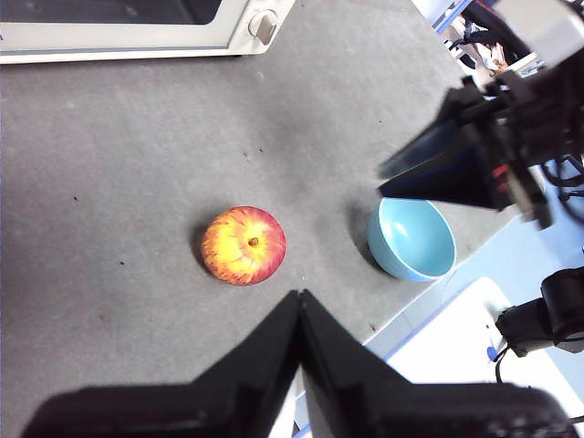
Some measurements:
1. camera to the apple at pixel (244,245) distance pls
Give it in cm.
Maybe 37.7 cm.
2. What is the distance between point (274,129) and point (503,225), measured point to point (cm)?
roughly 43.1 cm
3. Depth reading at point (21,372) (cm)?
29.6 cm or so.
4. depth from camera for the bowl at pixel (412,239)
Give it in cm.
I'd say 56.2 cm.
